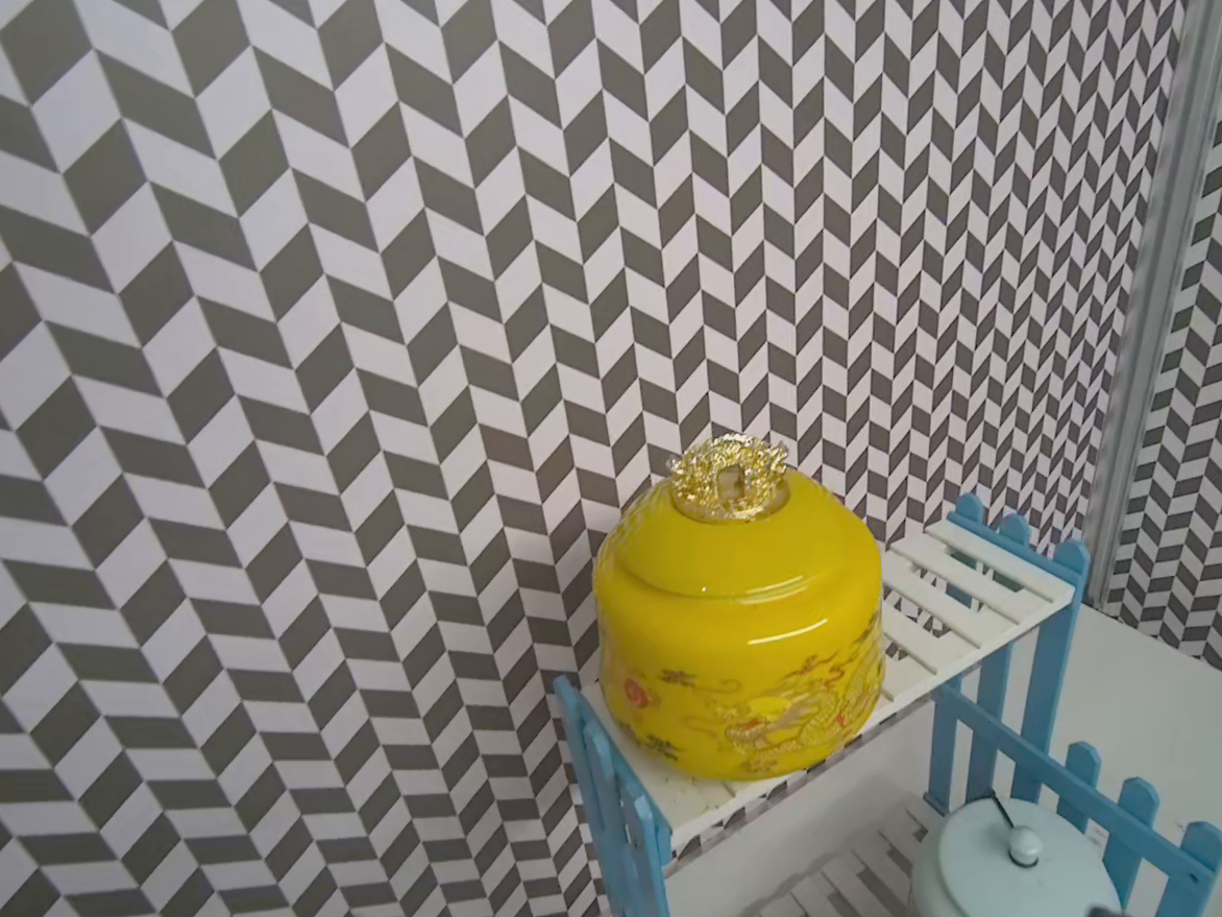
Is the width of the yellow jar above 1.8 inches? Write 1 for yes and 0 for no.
1
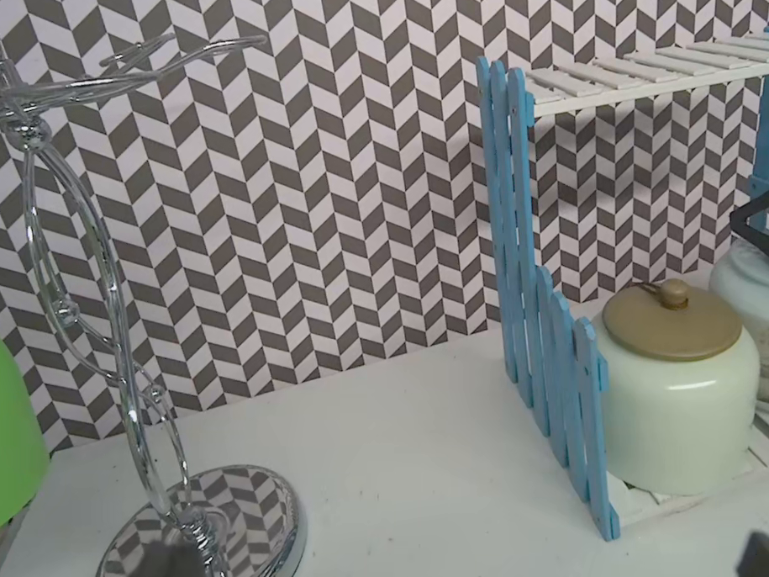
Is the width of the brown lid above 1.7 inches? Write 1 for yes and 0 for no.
1
